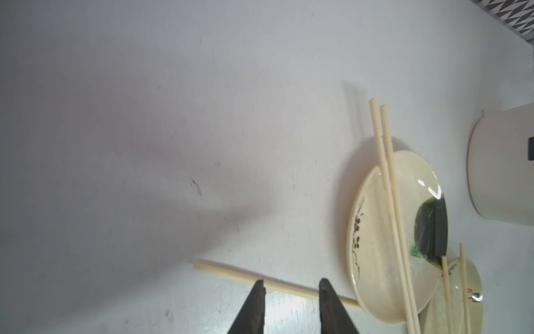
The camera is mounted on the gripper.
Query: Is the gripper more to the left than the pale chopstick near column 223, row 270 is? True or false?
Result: false
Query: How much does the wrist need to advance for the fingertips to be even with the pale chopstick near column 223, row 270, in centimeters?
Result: 2 cm
